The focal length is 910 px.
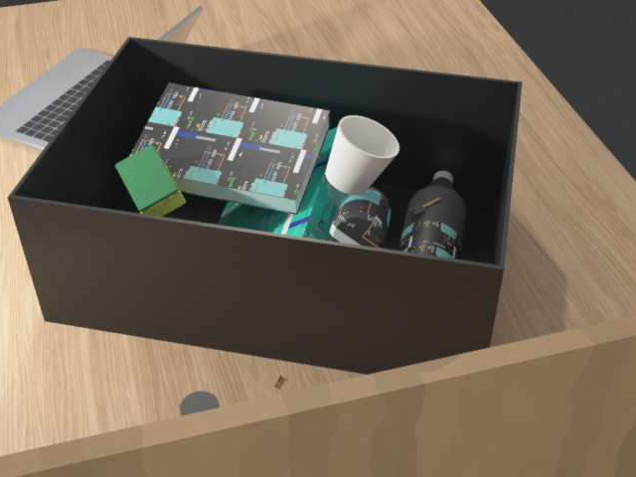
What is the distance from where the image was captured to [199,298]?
3.791ft

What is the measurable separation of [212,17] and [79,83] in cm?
35.4

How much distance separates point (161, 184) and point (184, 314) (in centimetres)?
17.1

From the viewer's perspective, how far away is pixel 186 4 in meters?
1.94

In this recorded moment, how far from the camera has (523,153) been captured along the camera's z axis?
154.2 cm

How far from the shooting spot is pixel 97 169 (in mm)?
1346

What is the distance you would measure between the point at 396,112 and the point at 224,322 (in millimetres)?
434

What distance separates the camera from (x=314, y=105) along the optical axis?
140.3cm

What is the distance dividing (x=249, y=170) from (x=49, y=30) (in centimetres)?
85.4

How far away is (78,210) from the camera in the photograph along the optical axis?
3.601 ft

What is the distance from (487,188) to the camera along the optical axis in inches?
56.45

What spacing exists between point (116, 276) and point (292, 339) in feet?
0.78

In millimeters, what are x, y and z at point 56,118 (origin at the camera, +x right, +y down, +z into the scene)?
(-459, -210, 1600)

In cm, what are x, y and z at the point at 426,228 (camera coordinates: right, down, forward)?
(15.2, -1.5, 126.1)

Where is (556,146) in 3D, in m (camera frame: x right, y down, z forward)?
(0.412, -0.159, 1.557)

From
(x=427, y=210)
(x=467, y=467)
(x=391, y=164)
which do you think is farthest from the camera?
(x=391, y=164)

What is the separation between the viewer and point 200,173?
1.22 metres

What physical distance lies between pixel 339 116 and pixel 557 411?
747mm

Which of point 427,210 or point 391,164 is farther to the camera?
point 391,164

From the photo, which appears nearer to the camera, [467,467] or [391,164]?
[467,467]

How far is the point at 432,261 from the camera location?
1027 millimetres

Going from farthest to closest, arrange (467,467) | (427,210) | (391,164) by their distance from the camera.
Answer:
(391,164), (427,210), (467,467)
